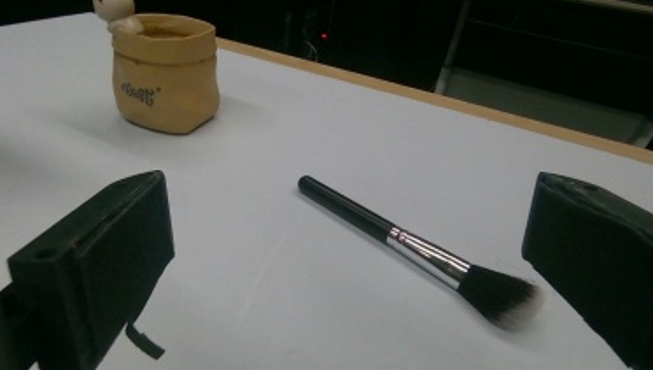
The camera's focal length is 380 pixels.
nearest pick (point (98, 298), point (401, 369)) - point (98, 298)
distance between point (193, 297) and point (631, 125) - 66.8 inches
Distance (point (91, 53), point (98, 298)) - 18.8 inches
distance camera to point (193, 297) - 7.2 inches
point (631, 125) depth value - 54.7 inches
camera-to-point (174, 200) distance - 9.4 inches
